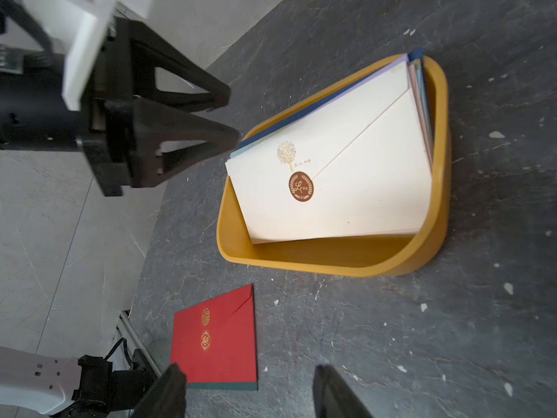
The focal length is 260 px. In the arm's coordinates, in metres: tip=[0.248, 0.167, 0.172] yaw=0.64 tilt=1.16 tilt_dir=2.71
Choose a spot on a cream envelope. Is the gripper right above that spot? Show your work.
Cream envelope: pixel (336, 175)
Spot straight below the gripper: (413, 374)
Offset right in the image ≈ -0.005 m
Offset up in the image ≈ 0.144 m
Image right, in the arm's axes = (cos(yaw), sin(yaw)) = (cos(0.64), sin(0.64)) = (0.802, 0.597)
Image up, in the arm's axes = (-sin(yaw), cos(yaw)) = (-0.597, 0.802)
Move = offset right × image right + offset up × image up = -0.005 × (0.802, 0.597) + 0.144 × (-0.597, 0.802) = (-0.090, 0.113) m
New position = tip + move = (0.248, 0.167) + (-0.090, 0.113) = (0.158, 0.280) m
Length of the move = √((-0.090)² + 0.113²) = 0.144 m
Lined up (within 0.02 m)? 0.144 ≥ 0.02, so no
